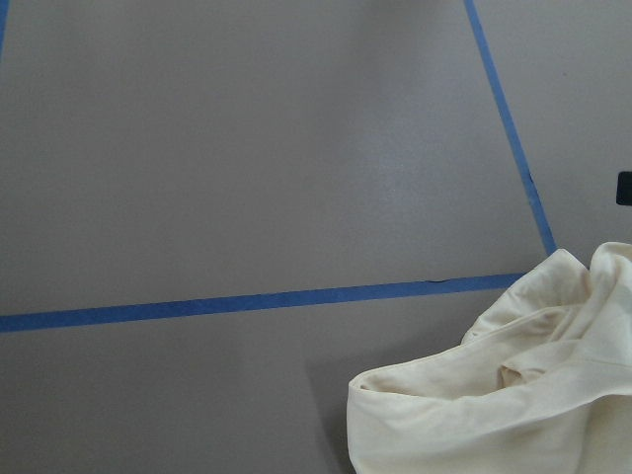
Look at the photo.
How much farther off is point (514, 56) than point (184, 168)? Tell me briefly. Point (514, 56) is 8.9 cm farther back.
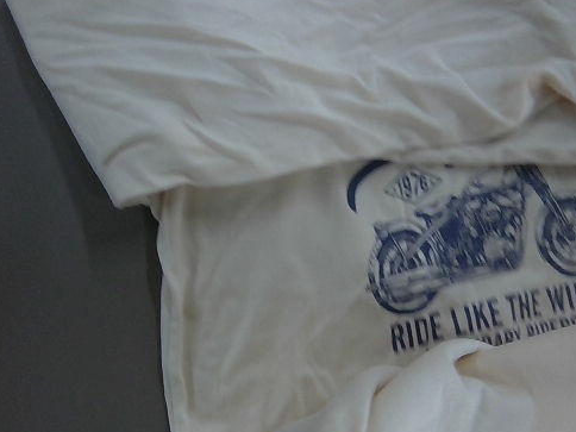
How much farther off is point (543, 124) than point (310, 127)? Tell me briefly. Point (543, 124) is 5.3 cm farther back.
